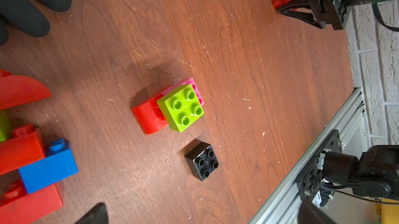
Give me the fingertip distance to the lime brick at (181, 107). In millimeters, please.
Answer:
approx. 91 mm
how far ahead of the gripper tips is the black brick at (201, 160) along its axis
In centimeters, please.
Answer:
approx. 11.7 cm
